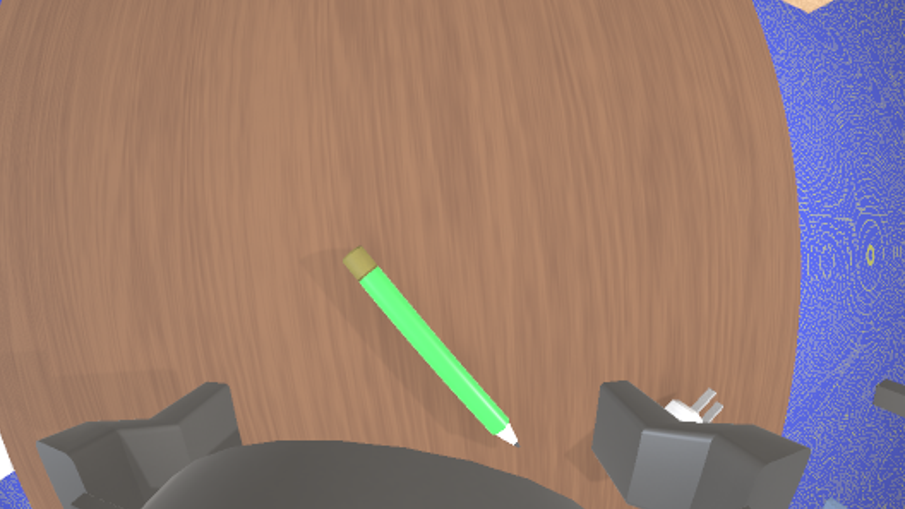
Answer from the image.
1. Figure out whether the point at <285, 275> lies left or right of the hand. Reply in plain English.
To bring the tool in line with the point at <285, 275>, nudge it left.
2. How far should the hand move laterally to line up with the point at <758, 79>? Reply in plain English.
The arm's lateral step to align the jaws with the point at <758, 79> is 21.0 centimeters to the right.
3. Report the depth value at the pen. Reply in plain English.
In this image, the depth of the pen is roughly 16.5 centimeters.
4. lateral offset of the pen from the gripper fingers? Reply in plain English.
The horizontal offset in the image from the tool tip to the pen is 0.3 centimeters to the right.
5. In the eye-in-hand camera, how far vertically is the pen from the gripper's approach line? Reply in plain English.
To line the gripper up with the pen in its own frame, it must move 0.5 centimeters up.
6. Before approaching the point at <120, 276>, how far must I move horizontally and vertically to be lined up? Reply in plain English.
The lateral and vertical move bringing the gripper in line with the point at <120, 276> is 17.4 centimeters to the left and 3.4 centimeters up.
